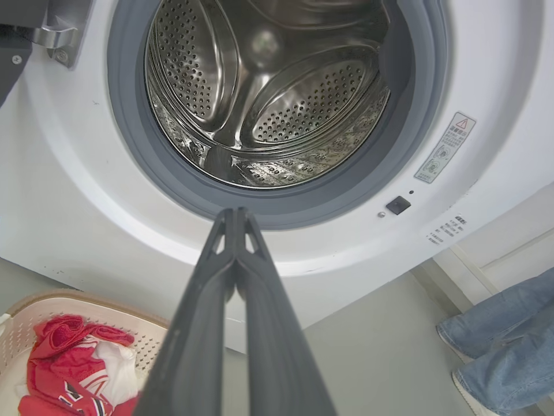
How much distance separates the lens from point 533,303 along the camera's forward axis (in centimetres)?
126.6

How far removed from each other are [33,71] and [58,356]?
37.5 centimetres

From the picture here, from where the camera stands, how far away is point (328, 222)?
1.324 ft

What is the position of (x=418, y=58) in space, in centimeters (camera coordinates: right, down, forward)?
(12.8, -13.6, 26.8)

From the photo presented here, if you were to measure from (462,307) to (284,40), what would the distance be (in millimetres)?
1684

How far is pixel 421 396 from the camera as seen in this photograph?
3.228 feet

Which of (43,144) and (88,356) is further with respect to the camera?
(88,356)

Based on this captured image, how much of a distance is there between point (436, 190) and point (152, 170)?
345mm

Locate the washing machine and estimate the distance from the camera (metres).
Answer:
(45, 174), 0.310 metres

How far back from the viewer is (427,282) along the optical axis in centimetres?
165.4

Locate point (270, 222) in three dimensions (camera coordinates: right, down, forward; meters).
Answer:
(-0.010, 0.019, 0.393)

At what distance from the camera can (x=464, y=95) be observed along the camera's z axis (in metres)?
0.295

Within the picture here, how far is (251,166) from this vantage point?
710 mm

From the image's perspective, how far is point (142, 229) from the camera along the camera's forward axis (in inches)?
15.21

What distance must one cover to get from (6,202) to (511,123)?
1.967 ft

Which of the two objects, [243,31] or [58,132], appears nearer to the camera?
[58,132]

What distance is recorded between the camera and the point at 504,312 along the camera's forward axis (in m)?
1.311

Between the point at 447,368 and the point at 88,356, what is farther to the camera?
the point at 447,368
